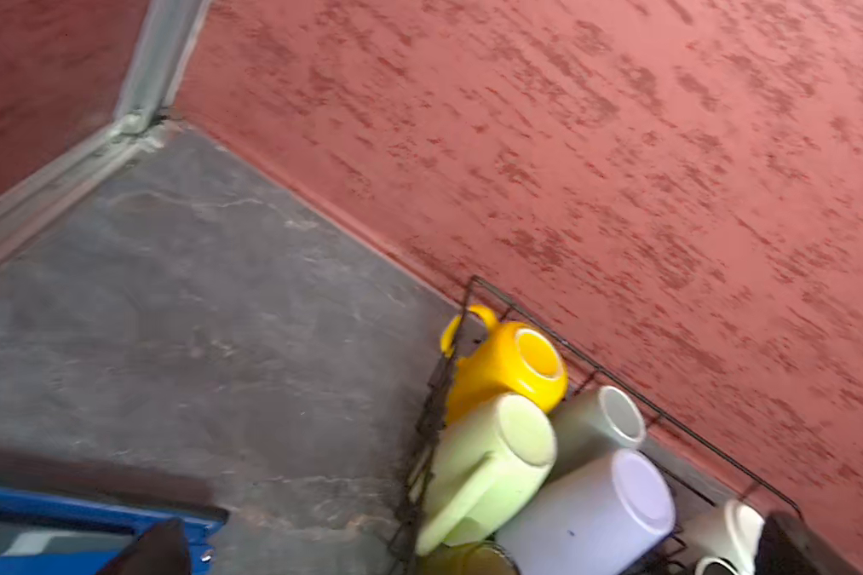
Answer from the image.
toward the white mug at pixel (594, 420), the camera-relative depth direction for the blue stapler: farther
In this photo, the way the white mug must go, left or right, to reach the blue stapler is left.
